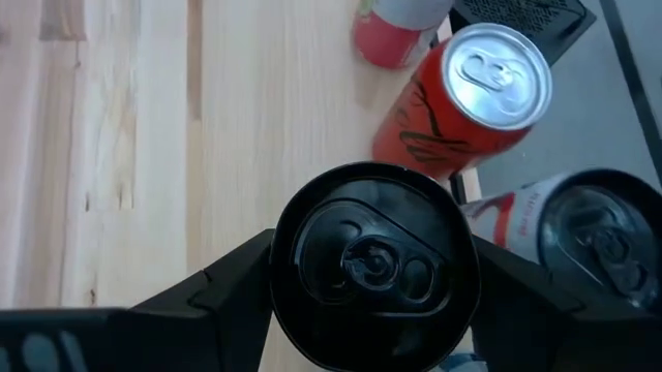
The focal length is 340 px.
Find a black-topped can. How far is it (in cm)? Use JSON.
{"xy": [375, 277], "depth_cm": 8.6}
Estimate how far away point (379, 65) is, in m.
0.283
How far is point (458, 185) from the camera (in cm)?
30.3
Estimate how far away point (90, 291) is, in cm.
26.7
